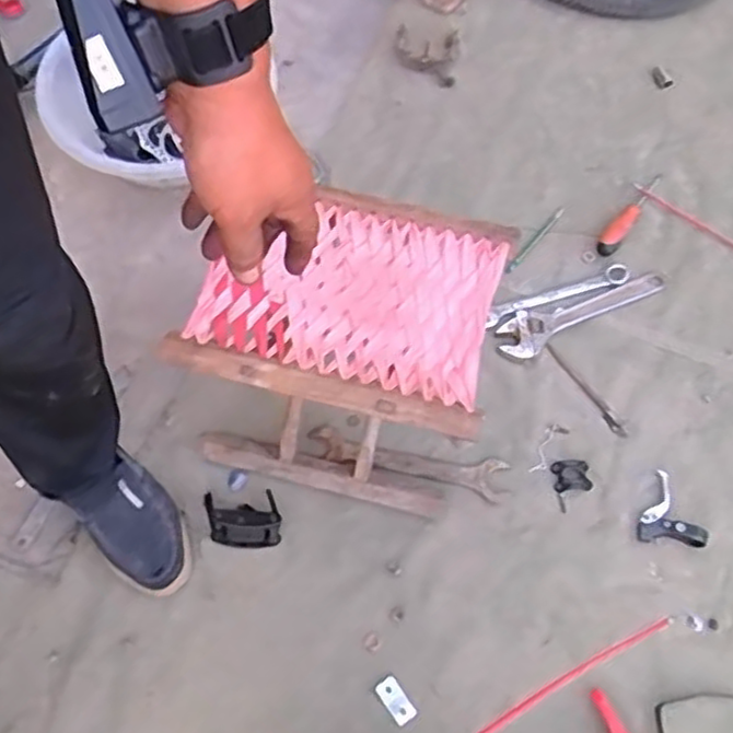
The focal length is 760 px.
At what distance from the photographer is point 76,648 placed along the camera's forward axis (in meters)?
0.901

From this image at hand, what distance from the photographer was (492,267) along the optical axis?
2.637 ft

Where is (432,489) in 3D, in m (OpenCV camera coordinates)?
(0.084, 0.157, 0.972)

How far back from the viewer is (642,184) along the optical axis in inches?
45.43

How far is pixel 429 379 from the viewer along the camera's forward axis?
74.6cm

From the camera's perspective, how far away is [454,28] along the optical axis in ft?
4.427

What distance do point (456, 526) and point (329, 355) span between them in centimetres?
33.7

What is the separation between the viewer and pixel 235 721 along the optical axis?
2.867ft

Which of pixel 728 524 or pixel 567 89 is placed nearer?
pixel 728 524

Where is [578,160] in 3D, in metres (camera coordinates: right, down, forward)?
(0.336, -0.328, 1.213)

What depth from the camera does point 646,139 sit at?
1.185 m

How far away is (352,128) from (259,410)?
52.4 centimetres

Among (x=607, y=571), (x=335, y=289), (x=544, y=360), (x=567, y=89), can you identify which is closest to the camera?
(x=335, y=289)

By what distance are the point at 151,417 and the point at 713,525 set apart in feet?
2.426

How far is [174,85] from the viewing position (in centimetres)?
40.6

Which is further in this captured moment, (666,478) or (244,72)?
(666,478)

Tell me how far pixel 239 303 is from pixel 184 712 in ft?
1.571

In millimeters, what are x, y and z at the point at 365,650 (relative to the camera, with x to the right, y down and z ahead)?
(-1, 337, 906)

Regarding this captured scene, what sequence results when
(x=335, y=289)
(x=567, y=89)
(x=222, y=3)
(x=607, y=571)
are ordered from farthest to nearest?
1. (x=567, y=89)
2. (x=607, y=571)
3. (x=335, y=289)
4. (x=222, y=3)

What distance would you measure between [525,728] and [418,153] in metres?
0.841

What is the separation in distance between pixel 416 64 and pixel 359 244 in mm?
591

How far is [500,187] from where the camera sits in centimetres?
118.5
